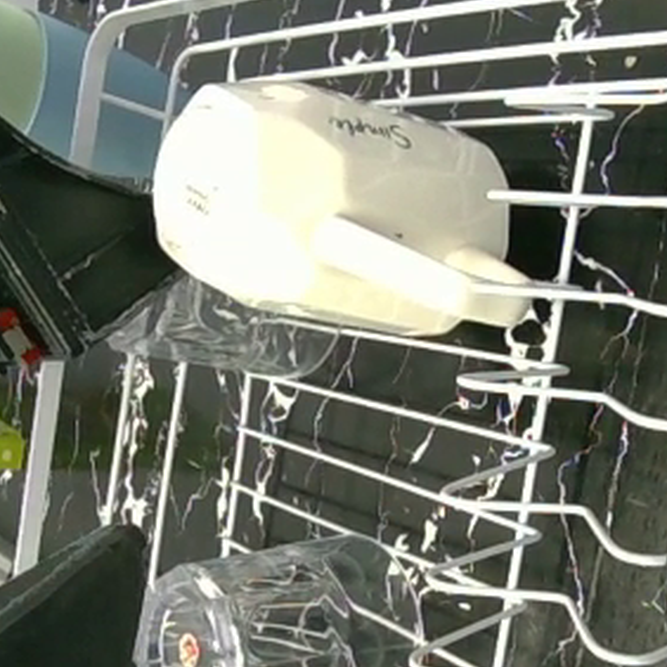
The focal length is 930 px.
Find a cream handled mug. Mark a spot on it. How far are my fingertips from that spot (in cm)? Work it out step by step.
Where the fingertips would meet: pixel (398, 552), depth ≈ 14.9 cm
Cream handled mug: pixel (322, 206), depth ≈ 29.6 cm
Forward = object depth − fingertip depth = 29.6 − 14.9 = 14.7 cm
Right of the fingertips ≈ -2.6 cm
Down from the fingertips ≈ -9.1 cm
Distance = √(forward² + right² + down²) = √(14.7² + (-2.6)² + (-9.1)²) = 17.5 cm
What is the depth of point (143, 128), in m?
0.519
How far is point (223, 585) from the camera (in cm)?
33.7
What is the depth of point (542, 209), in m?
0.373
